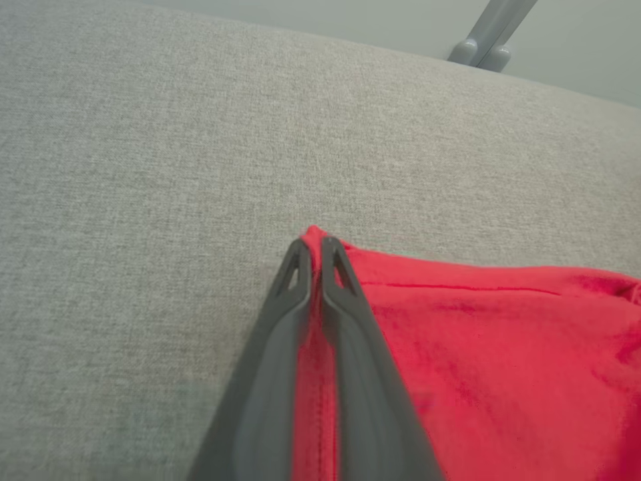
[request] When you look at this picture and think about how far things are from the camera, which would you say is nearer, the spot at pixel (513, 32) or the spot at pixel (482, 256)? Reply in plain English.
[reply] The spot at pixel (482, 256), it seems.
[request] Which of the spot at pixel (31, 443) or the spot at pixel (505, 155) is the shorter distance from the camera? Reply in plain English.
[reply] It's the spot at pixel (31, 443).
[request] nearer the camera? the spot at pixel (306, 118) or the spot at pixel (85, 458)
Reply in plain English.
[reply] That's the spot at pixel (85, 458).
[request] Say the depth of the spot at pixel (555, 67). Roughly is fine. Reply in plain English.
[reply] 584 millimetres.
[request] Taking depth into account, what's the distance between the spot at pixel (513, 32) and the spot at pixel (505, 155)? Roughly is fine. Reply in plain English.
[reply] Roughly 486 millimetres in a straight line.
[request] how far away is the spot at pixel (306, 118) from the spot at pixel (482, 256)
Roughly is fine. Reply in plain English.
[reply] About 116 millimetres apart.
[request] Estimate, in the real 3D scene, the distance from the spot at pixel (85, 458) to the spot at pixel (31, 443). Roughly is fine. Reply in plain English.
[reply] 17 millimetres or so.
